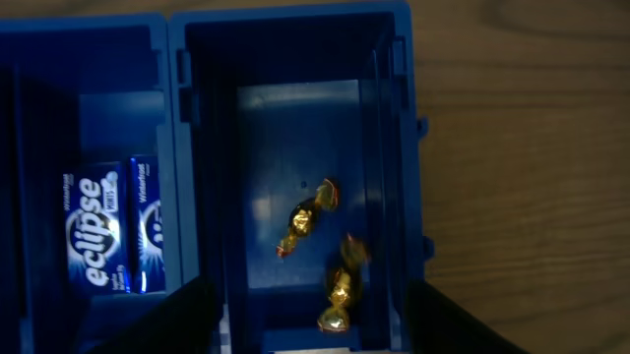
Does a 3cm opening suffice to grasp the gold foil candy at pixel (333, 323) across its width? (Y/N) Y
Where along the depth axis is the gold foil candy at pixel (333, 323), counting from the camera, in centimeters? I'd estimate 18.4cm.
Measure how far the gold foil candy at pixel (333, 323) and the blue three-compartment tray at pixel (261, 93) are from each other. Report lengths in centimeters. 14.7cm or so.
